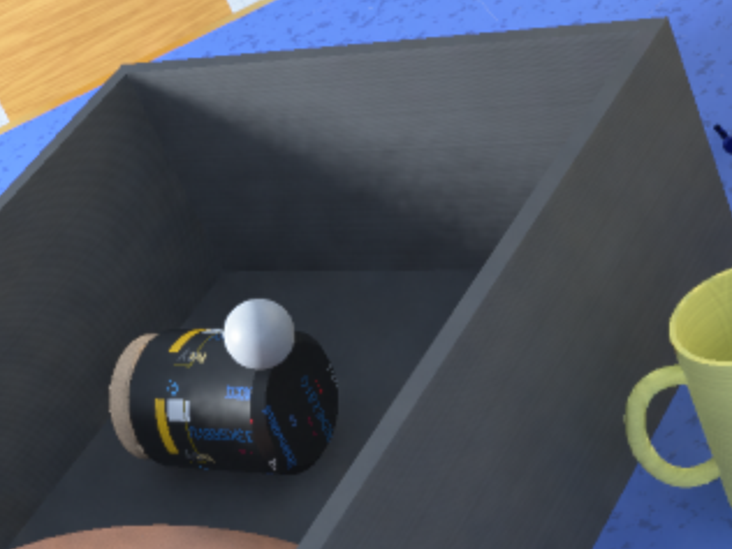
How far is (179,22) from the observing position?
8.563ft

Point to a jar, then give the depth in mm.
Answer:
(223, 404), 1161 mm

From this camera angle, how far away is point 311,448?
118.8 cm

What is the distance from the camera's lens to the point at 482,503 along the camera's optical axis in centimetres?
96.8

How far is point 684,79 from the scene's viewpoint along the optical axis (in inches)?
45.14

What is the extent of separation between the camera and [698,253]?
45.72 inches

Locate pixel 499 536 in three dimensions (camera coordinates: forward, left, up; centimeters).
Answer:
(98.0, -6.4, -12.6)

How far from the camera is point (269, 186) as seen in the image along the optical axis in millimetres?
1348

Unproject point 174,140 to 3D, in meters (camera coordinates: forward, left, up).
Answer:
(1.362, 0.128, 0.090)

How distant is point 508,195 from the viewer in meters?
1.25

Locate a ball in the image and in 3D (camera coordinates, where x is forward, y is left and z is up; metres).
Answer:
[258,334], at (1.124, 0.060, -0.033)

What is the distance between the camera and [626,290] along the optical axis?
1.09 metres
